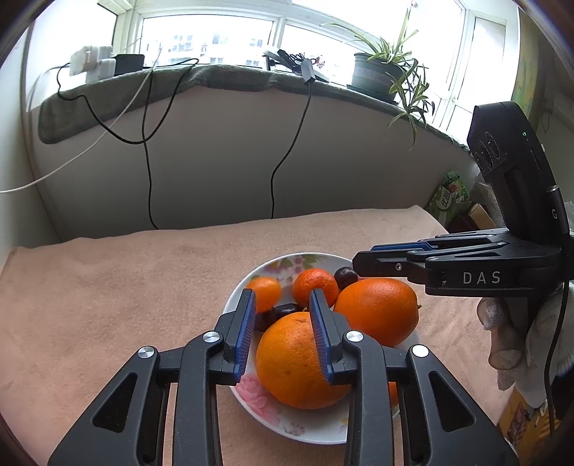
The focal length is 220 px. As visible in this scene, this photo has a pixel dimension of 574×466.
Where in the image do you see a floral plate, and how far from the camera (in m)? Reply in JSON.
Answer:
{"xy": [251, 391], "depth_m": 0.124}

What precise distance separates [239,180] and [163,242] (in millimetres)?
197

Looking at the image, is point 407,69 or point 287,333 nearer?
point 287,333

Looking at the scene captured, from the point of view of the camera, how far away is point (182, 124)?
0.925 ft

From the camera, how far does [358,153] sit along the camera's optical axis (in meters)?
0.448

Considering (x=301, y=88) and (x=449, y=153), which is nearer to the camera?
(x=301, y=88)

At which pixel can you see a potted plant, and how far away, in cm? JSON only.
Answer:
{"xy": [376, 72], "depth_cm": 37.5}

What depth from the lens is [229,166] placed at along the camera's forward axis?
36.1 cm

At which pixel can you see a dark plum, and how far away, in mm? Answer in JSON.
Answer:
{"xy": [344, 277], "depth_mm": 199}

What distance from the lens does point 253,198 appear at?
16.76 inches

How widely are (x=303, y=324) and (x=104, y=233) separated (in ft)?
1.431

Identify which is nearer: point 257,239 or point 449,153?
point 257,239

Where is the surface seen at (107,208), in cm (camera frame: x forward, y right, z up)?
(31.4, -32.6, 5.5)

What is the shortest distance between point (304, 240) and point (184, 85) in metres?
0.285

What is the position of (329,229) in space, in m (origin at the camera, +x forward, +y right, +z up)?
(0.310, 0.066, 0.013)

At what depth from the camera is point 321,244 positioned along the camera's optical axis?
0.285 meters

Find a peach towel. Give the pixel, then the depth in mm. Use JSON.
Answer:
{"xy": [108, 305], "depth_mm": 160}

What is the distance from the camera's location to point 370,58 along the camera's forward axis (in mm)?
329

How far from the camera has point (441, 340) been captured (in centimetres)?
19.5

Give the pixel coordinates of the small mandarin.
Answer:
(265,292)

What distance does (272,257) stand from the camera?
0.253 m

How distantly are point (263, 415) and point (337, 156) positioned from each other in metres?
0.451
